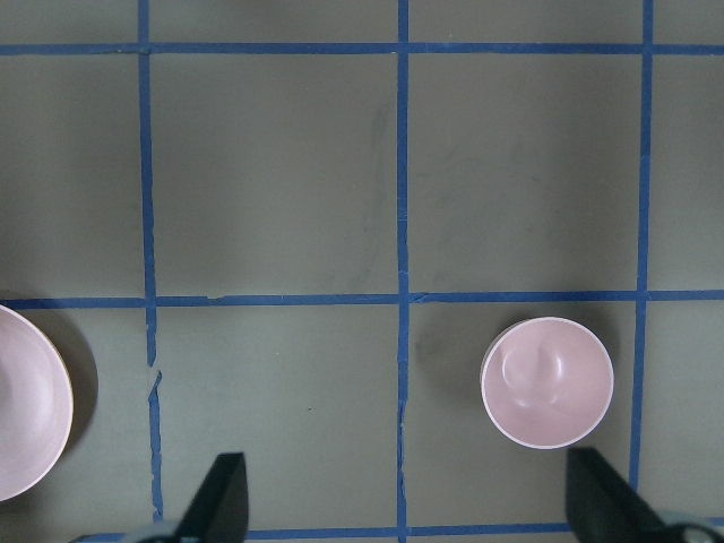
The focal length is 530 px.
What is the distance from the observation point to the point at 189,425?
1.683ft

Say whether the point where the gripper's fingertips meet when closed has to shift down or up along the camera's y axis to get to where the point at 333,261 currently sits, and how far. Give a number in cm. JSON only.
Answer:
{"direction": "up", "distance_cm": 6.9}

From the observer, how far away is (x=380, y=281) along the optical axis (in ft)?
1.664

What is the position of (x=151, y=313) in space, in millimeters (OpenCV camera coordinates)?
(-203, 39, 503)

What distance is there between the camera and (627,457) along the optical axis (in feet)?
1.741

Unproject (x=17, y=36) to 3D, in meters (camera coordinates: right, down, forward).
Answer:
(-0.318, -0.217, 0.479)

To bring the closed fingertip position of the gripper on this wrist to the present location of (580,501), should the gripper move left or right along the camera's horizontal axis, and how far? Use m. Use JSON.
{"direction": "right", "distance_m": 0.044}

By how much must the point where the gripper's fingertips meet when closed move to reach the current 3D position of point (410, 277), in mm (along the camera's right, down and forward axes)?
(33, -53, 347)

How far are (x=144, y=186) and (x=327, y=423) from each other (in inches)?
11.31

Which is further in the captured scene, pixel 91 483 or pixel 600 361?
pixel 91 483

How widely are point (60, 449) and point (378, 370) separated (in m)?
0.304

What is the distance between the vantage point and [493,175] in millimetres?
502

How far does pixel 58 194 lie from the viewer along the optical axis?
0.491 metres

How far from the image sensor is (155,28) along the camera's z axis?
0.482m

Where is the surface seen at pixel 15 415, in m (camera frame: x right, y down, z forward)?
(-0.335, 0.137, 0.503)

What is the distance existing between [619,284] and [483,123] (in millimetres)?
206

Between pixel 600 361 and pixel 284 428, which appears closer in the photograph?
pixel 600 361

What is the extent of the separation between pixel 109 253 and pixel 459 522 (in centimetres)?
43.4

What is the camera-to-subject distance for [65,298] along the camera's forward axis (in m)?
0.499

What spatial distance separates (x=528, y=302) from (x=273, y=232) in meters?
0.257

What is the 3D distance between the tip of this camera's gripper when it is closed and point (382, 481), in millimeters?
393

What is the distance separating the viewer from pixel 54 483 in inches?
20.22

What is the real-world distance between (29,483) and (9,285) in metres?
0.186

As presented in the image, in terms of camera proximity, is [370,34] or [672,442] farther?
[672,442]

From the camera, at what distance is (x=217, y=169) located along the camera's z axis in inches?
19.44
